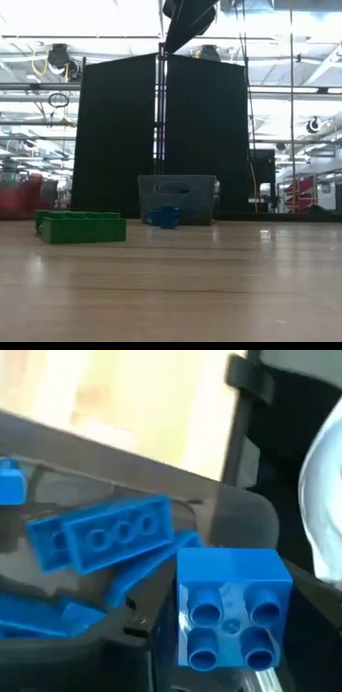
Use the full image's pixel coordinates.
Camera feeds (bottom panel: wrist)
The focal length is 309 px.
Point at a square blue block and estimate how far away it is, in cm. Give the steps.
Pixel: (230, 606)
Opposite edges: (235, 549), (235, 667)
Span in the image = 667 − 549 = 118 px
True span ≈ 3.6 cm
Depth = focal length × true span / span in the image = 309 × 3.6 / 118 = 9.4 cm
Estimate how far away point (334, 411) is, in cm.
67.9
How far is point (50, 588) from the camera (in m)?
0.210
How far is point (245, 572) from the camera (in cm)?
8.8
